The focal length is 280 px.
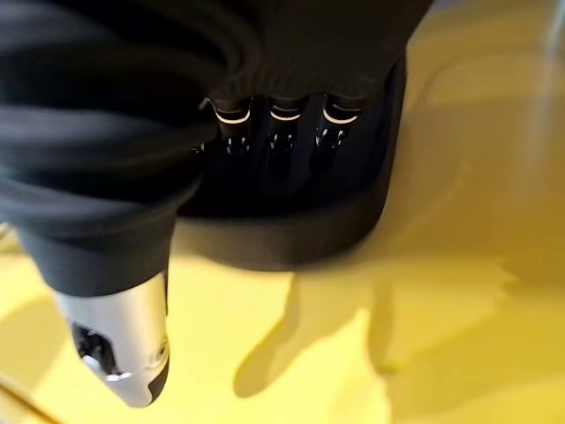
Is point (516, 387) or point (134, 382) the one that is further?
point (516, 387)

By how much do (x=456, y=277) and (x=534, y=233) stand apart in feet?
0.161

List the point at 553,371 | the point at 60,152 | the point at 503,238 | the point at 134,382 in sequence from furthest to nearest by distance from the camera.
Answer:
1. the point at 503,238
2. the point at 553,371
3. the point at 134,382
4. the point at 60,152

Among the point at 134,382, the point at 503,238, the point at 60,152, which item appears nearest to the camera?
the point at 60,152

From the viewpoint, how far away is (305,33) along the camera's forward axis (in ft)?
0.210

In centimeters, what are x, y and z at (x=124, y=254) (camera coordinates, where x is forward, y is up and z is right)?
(6.2, -0.6, -3.2)

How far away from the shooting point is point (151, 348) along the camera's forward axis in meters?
0.082

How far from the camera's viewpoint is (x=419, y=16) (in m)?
0.065

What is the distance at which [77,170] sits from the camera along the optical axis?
0.160ft

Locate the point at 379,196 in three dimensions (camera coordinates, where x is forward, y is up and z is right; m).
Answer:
(0.163, 0.017, 0.064)

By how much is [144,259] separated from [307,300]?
0.126m

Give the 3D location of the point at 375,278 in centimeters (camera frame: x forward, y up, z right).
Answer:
(16.8, -3.2, 6.4)

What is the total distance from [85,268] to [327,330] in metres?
0.137

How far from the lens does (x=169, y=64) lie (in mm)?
49

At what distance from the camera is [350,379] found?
5.89 inches

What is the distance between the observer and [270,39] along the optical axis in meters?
0.064

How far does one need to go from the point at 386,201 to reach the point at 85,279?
17.3 cm

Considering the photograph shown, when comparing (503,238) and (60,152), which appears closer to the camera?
(60,152)

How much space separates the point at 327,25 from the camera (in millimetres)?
63

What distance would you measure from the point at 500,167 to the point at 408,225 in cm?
6.8

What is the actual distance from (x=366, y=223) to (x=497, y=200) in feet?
0.260

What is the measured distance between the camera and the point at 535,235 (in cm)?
15.4
